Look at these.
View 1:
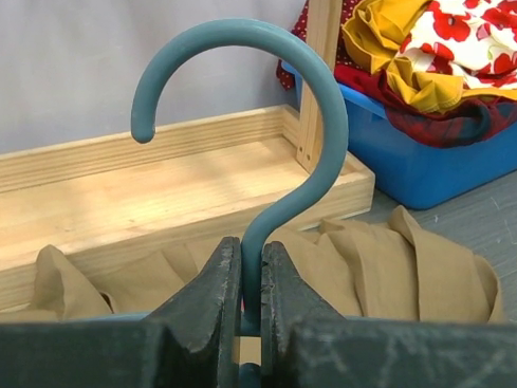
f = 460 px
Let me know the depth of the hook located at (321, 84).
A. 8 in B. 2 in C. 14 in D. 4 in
D. 4 in

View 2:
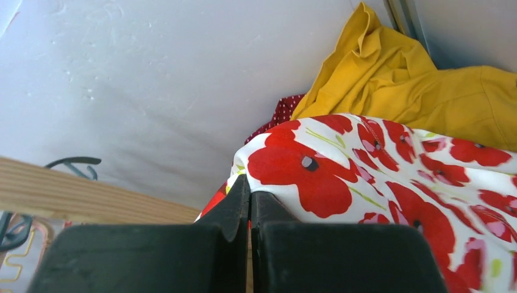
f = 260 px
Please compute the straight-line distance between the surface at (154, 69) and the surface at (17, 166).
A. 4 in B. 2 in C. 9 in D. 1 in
C. 9 in

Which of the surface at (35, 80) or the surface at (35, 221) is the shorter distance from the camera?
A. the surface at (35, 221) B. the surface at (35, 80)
A. the surface at (35, 221)

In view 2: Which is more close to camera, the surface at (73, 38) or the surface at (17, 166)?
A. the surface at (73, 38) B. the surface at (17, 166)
B. the surface at (17, 166)

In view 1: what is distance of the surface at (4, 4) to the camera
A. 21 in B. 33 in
A. 21 in

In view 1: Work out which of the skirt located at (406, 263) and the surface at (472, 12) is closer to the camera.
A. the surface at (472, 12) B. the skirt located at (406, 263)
B. the skirt located at (406, 263)

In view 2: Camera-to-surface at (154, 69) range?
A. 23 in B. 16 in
B. 16 in

